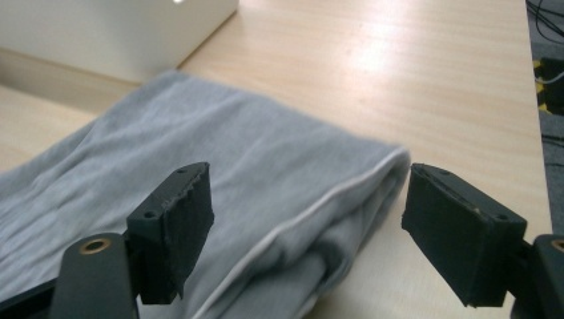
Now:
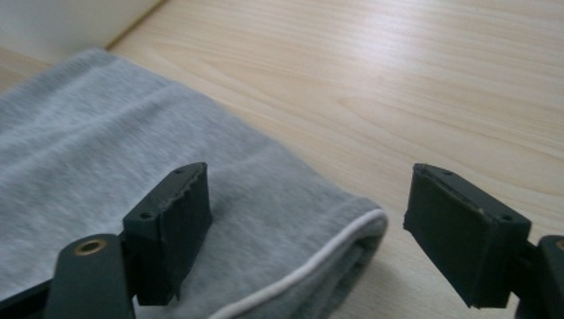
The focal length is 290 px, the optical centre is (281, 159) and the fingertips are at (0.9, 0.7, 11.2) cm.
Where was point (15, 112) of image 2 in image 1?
[126, 115]
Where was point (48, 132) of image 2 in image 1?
[153, 128]
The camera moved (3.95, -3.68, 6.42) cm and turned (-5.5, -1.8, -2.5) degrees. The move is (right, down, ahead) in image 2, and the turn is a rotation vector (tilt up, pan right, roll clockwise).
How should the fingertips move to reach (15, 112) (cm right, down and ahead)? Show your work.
Same point in image 1: (126, 115)
Lens distortion: small
Without the rotation = (126, 115) rotated by (5.5, 1.8, 2.5) degrees = (137, 80)
Shift in x = 137 − 15 = 122 px
Pixels from centre = 137 − 281 = -144 px
Depth = (focal length × move right − pixels from centre × move ahead) / shift = (290 × 3.95 − (-144) × 6.42) / 122 = (1145.5 − (-924.48)) / 122 = 2069.98 / 122 = 17.0 cm
Right of the camera ≈ -15.8 cm
Down from the camera ≈ -2.8 cm
From the fingertips = (right, down, depth) − fingertips = (-15.8, -2.8, 17.0) − (0.9, 0.7, 11.2) = (-16.7, -3.5, 5.8) cm
Would closing now pinch that exact spot? no
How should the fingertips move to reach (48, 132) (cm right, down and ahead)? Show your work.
Same point in image 1: (153, 128)
Lens distortion: small
Without the rotation = (153, 128) rotated by (5.5, 1.8, 2.5) degrees = (164, 95)
Shift in x = 164 − 48 = 116 px
Pixels from centre = 164 − 281 = -117 px
Depth = (focal length × move right − pixels from centre × move ahead) / shift = (290 × 3.95 − (-117) × 6.42) / 116 = (1145.5 − (-751.14)) / 116 = 1896.64 / 116 = 16.4 cm
Right of the camera = (x − centre x) × depth / focal length = (48 − 281) × 16.4 / 290 = -13.2 cm
Down from the camera = (y − centre y) × depth / focal length = (132 − 159) × 16.4 / 290 = -1.5 cm
From the fingertips = (right, down, depth) − fingertips = (-13.2, -1.5, 16.4) − (0.9, 0.7, 11.2) = (-14.1, -2.2, 5.2) cm
Would closing now pinch that exact spot? no
